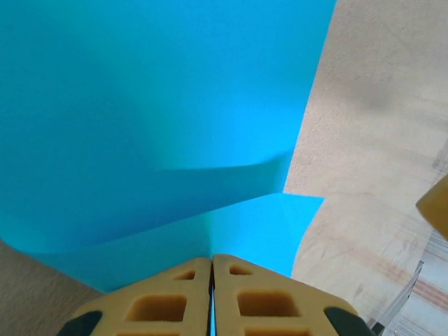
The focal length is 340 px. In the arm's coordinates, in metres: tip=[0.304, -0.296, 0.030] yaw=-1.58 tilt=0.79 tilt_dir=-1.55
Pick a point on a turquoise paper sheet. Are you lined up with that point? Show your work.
Turquoise paper sheet: pixel (144, 69)
Where the gripper would land, going straight down: (192, 256)
Gap right in the picture ≈ -0.007 m
Gap up in the picture ≈ 0.054 m
Picture right, in the arm's axes = (cos(yaw), sin(yaw)) = (cos(-1.58), sin(-1.58)) = (-0.009, -1.000)
Picture up, in the arm's axes = (-sin(yaw), cos(yaw)) = (1.000, -0.009)
Move = gap right × picture right + gap up × picture up = -0.007 × (-0.009, -1.000) + 0.054 × (1.000, -0.009) = (0.054, 0.007) m
New position = tip + move = (0.304, -0.296) + (0.054, 0.007) = (0.358, -0.289) m
Length of the move = √(0.054² + 0.007²) = 0.054 m
Lined up (within 0.02 m)? 0.054 ≥ 0.02, so no
